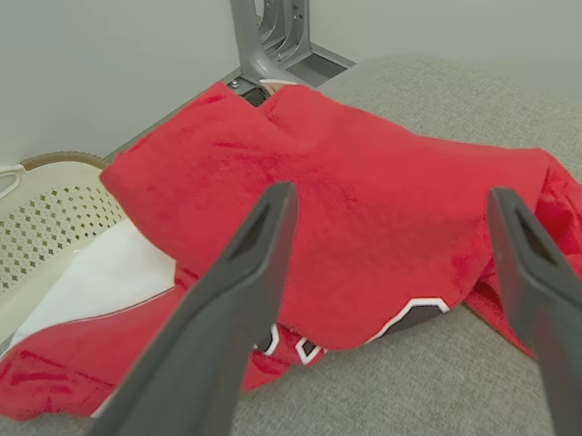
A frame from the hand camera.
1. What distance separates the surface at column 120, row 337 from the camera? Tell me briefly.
Roughly 208 mm from the viewpoint.
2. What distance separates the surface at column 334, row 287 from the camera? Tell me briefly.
Roughly 193 mm from the viewpoint.
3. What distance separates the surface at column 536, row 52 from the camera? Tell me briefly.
Roughly 586 mm from the viewpoint.
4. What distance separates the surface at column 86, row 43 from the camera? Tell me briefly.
Roughly 577 mm from the viewpoint.
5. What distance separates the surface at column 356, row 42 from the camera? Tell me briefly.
Roughly 790 mm from the viewpoint.
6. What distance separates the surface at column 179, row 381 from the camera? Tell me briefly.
Roughly 70 mm from the viewpoint.
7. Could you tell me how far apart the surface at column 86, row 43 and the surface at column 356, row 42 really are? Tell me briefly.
I get 419 mm.
